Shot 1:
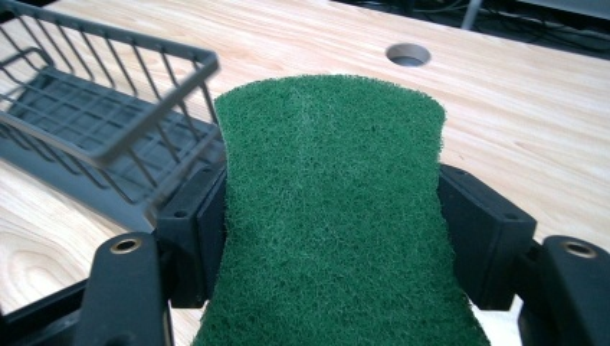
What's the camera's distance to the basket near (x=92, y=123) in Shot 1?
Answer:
The basket near (x=92, y=123) in Shot 1 is at a depth of 10.0 inches.
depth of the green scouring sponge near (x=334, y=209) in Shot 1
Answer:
The green scouring sponge near (x=334, y=209) in Shot 1 lies at roughly 3.2 inches from the camera.
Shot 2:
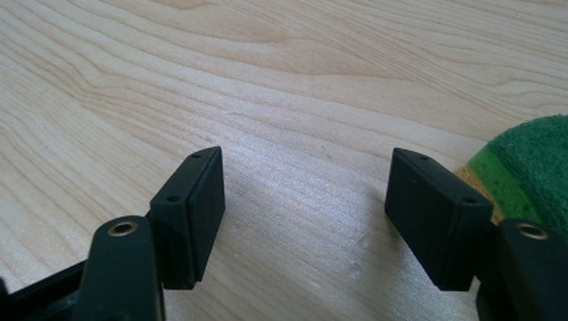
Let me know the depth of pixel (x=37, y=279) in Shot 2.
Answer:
Looking through the camera, pixel (x=37, y=279) in Shot 2 is about 3.7 inches away.
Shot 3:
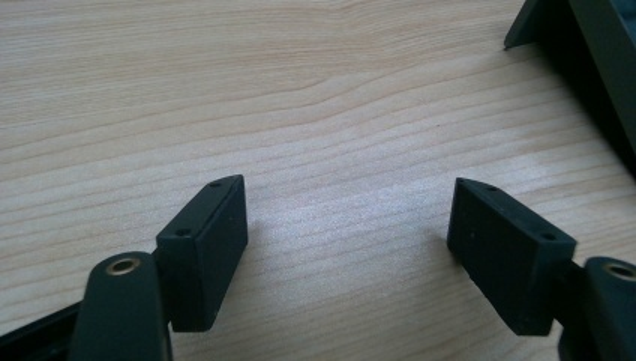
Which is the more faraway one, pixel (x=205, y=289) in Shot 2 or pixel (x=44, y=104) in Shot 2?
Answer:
Given pixel (x=205, y=289) in Shot 2 and pixel (x=44, y=104) in Shot 2, the farther one from the lens is pixel (x=44, y=104) in Shot 2.
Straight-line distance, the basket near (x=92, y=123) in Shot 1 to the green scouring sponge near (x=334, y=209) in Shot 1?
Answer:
Going straight from the basket near (x=92, y=123) in Shot 1 to the green scouring sponge near (x=334, y=209) in Shot 1 covers 10.1 inches.
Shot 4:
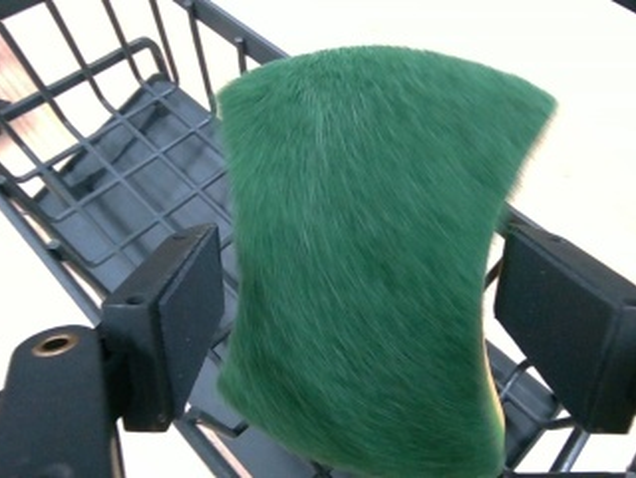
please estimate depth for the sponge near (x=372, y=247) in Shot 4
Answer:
The z-distance from the camera to the sponge near (x=372, y=247) in Shot 4 is 3.2 inches.
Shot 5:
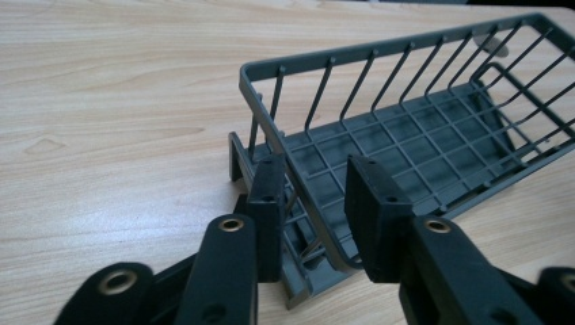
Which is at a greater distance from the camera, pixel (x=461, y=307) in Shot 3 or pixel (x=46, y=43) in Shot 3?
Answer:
Of pixel (x=461, y=307) in Shot 3 and pixel (x=46, y=43) in Shot 3, the one with the larger depth is pixel (x=46, y=43) in Shot 3.
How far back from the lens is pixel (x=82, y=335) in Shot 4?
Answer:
The scene depth at pixel (x=82, y=335) in Shot 4 is 2.6 inches.
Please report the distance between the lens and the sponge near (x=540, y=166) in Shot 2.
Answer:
The sponge near (x=540, y=166) in Shot 2 is at a depth of 3.3 inches.
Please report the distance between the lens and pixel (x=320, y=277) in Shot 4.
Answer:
The scene depth at pixel (x=320, y=277) in Shot 4 is 3.3 inches.
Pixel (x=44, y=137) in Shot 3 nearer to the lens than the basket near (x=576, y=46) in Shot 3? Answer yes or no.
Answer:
yes
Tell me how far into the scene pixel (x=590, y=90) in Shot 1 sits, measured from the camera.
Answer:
From where the picture was taken, pixel (x=590, y=90) in Shot 1 is about 11.9 inches away.
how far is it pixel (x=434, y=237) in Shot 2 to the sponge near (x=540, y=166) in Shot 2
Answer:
The sponge near (x=540, y=166) in Shot 2 lies at a distance from pixel (x=434, y=237) in Shot 2 of about 1.6 inches.
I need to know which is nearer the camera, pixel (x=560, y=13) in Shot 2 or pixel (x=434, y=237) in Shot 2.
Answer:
Of pixel (x=560, y=13) in Shot 2 and pixel (x=434, y=237) in Shot 2, the camera is closer to pixel (x=434, y=237) in Shot 2.
